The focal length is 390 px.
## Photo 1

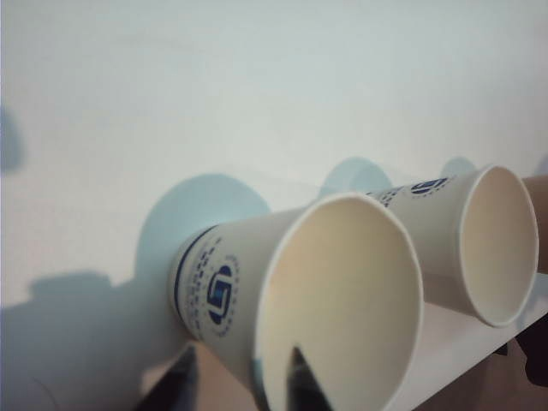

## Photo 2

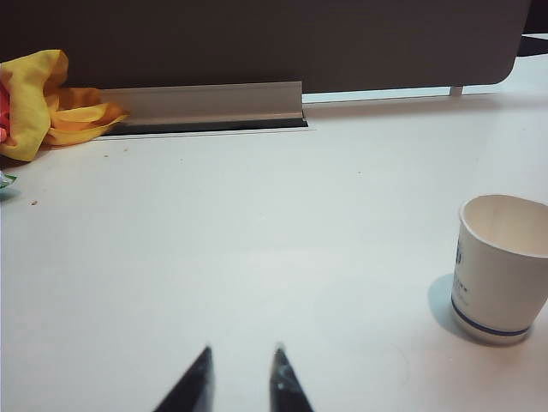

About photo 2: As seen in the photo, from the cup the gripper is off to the left.
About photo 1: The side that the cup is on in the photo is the right.
